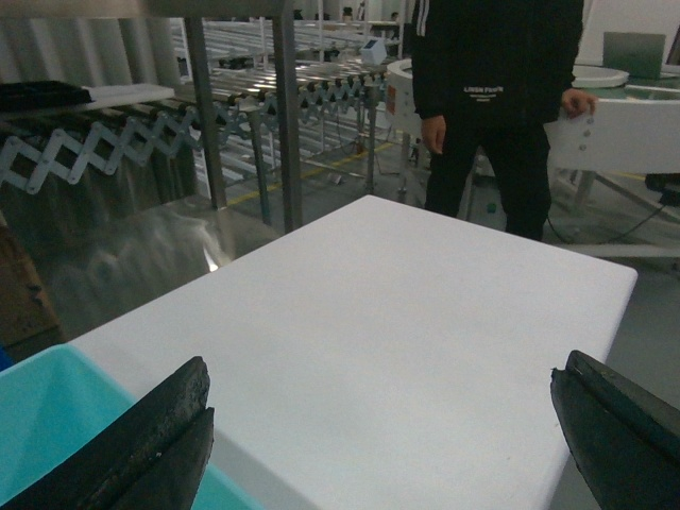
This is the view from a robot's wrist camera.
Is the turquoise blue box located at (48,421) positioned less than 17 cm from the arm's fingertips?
no
